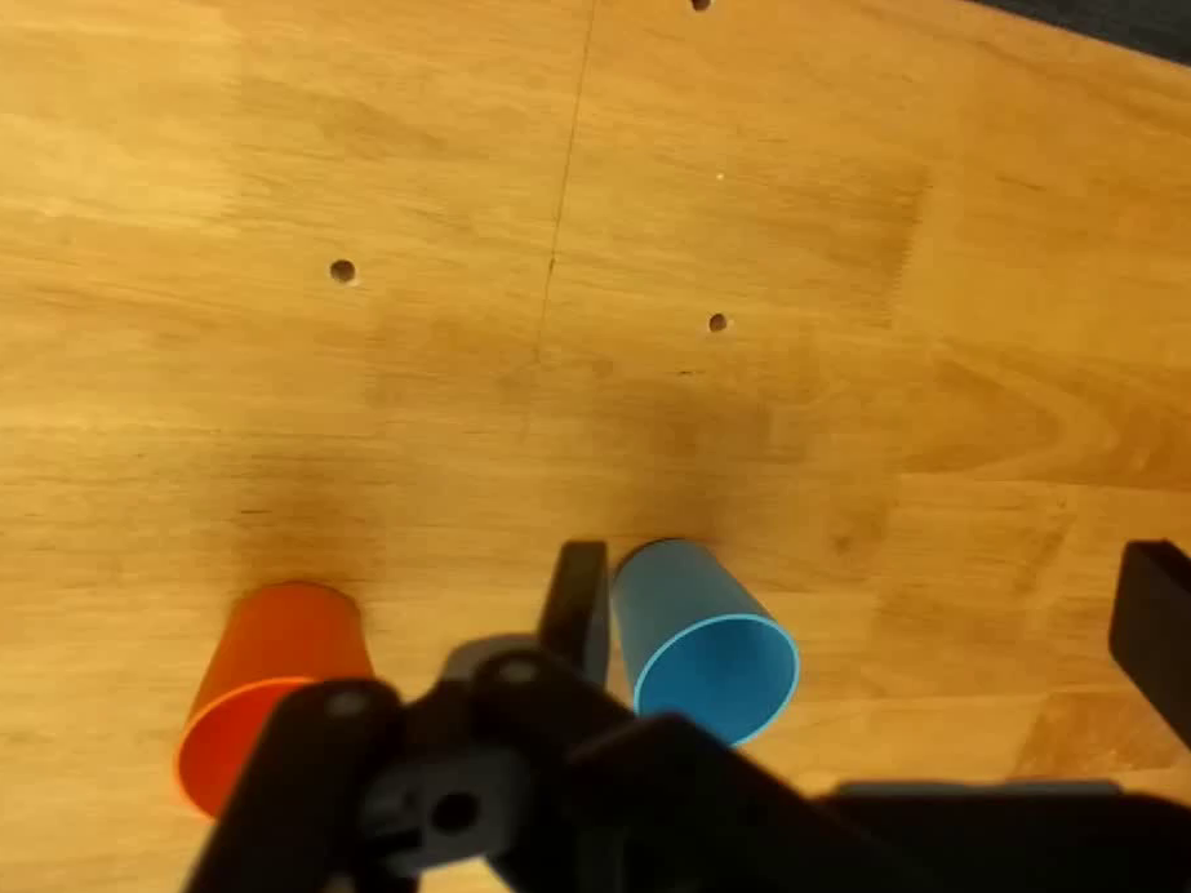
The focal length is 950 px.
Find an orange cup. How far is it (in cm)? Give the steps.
Location: (290, 643)
Endpoints: (174, 758), (349, 599)
Size in the image = √((349 − 174)² + (758 − 599)²) = 236 px
Physical size ≈ 9.3 cm
Distance = focal length × physical size ÷ size in the image = 950 × 9.3 ÷ 236 = 37.4 cm
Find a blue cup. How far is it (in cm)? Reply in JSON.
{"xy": [710, 653], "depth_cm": 46.4}
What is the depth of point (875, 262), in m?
0.442
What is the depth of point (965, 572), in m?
0.546
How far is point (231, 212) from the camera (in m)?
0.352
